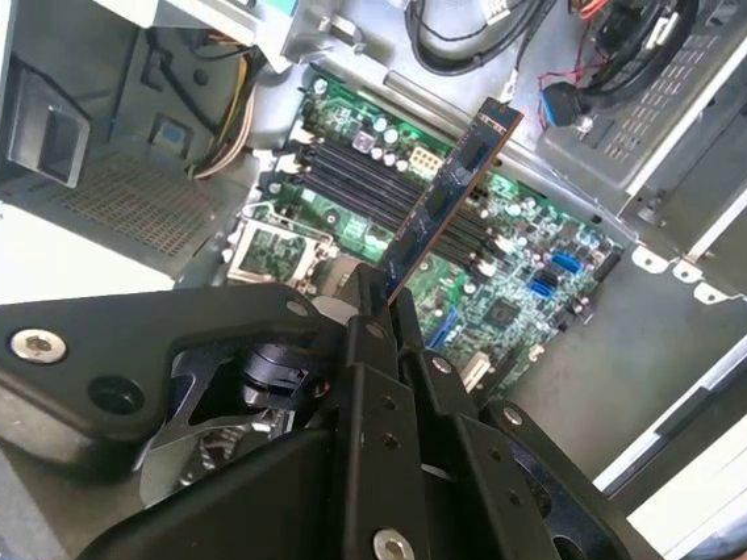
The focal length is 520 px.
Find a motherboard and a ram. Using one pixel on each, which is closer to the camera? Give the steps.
Motherboard: at (520, 296), depth ≈ 38.7 cm
Ram: at (454, 197), depth ≈ 14.1 cm
Compare the depths: 14.1 < 38.7
Closer: ram
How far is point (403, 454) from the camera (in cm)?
8.1
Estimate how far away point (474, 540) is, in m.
0.076
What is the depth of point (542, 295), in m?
0.378
